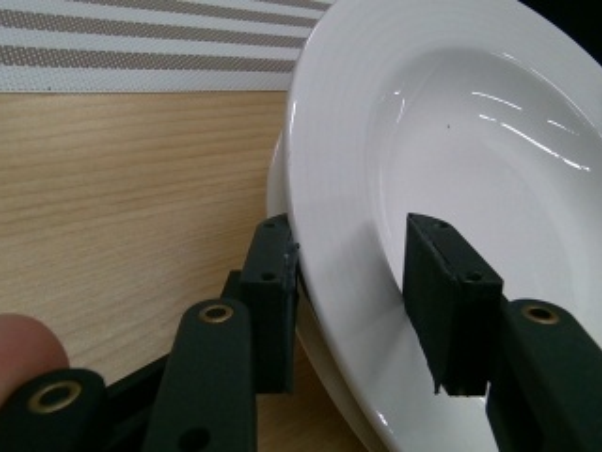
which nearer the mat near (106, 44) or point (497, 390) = point (497, 390)
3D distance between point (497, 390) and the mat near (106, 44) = 0.20 m
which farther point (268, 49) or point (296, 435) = point (268, 49)
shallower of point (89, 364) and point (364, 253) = point (364, 253)
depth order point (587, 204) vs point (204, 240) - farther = point (587, 204)
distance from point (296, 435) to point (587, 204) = 0.17 m
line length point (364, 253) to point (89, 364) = 0.09 m
